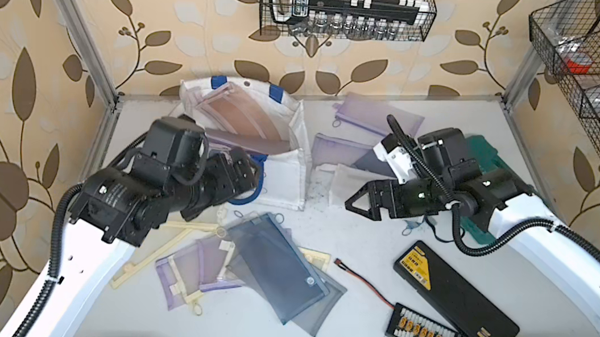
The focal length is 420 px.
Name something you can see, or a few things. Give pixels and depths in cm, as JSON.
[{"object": "pink mesh pouch", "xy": [227, 100], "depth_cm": 96.6}, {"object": "purple mesh pouch", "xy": [326, 148], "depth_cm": 113.5}]
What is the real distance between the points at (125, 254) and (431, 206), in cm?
45.9
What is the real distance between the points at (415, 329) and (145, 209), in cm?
61.6
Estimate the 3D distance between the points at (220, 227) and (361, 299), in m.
0.34
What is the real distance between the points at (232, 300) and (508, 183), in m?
0.58
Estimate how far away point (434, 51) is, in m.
1.15
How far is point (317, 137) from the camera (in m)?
1.14
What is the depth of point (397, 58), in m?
1.16
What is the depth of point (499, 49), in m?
1.13
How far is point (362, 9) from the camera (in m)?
0.84
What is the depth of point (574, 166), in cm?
101.5
